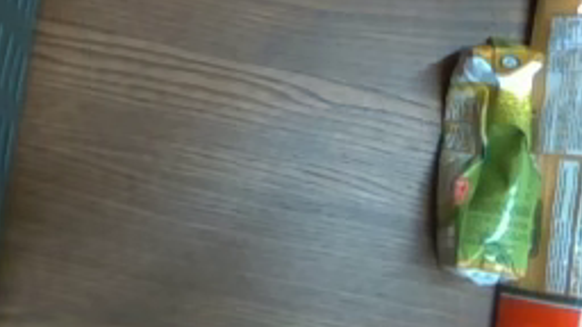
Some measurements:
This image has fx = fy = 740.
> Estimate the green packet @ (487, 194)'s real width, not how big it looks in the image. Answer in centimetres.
5.5 centimetres
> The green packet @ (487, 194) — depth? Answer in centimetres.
38.9 centimetres
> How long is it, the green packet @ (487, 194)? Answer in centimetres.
12.5 centimetres
